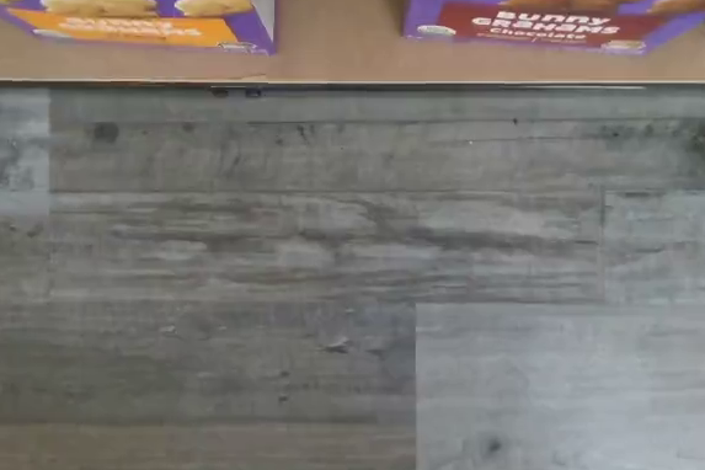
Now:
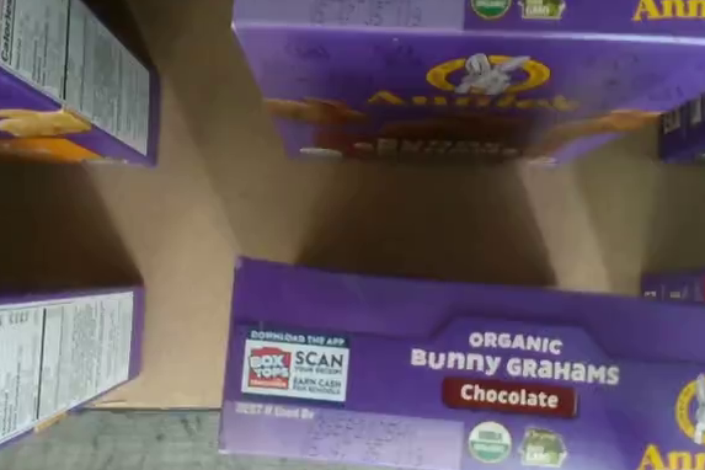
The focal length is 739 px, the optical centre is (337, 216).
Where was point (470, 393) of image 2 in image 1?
out of view
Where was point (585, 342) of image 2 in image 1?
out of view
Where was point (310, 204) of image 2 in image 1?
out of view
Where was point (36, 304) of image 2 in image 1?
out of view
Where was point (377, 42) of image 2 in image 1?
out of view
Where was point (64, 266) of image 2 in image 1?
out of view
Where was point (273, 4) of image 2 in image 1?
out of view
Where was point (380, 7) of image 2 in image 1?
out of view
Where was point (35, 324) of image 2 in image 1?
out of view
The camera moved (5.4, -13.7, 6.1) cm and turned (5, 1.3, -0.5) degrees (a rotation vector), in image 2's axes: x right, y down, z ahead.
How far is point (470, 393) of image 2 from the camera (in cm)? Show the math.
In image 1: out of view, so can't triangulate
Depth by eye ~ 17.4 cm
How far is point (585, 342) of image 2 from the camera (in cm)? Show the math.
In image 1: out of view, so can't triangulate
Depth by eye ~ 17.5 cm
